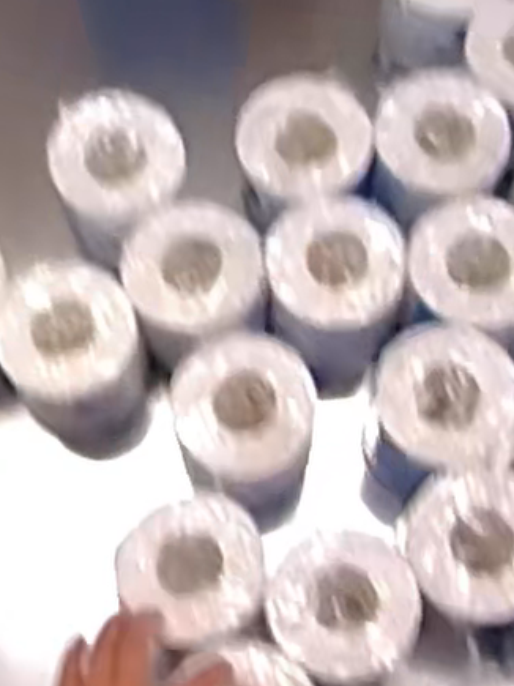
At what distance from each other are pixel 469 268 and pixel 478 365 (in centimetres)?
7.4

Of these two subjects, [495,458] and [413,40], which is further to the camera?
[413,40]

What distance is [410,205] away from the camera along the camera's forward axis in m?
0.813

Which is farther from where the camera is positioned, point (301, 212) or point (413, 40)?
point (413, 40)

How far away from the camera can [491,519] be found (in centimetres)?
72.1

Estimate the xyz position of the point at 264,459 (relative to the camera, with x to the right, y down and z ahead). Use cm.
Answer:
(0.5, 7.9, 74.4)

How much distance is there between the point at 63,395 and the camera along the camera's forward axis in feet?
2.486

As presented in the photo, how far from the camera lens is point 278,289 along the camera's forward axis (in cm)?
77.4

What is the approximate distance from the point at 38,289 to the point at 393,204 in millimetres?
264

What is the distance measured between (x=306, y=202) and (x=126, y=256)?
13.4 cm

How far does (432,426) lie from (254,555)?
0.486 ft

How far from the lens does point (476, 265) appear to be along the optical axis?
0.784m

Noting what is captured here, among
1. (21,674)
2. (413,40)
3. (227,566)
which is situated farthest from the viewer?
(413,40)

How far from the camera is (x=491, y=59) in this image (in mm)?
847

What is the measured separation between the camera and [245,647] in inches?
27.05

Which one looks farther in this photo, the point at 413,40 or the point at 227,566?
the point at 413,40

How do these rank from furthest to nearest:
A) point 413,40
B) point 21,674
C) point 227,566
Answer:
point 413,40 → point 21,674 → point 227,566

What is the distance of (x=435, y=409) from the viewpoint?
74.6 cm

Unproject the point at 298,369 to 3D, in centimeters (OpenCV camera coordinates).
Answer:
(2.8, 1.8, 75.1)

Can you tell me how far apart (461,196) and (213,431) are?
248mm

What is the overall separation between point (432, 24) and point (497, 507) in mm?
395

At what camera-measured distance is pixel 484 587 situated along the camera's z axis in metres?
0.702

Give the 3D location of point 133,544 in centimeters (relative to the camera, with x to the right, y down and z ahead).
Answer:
(-8.1, 13.2, 71.8)
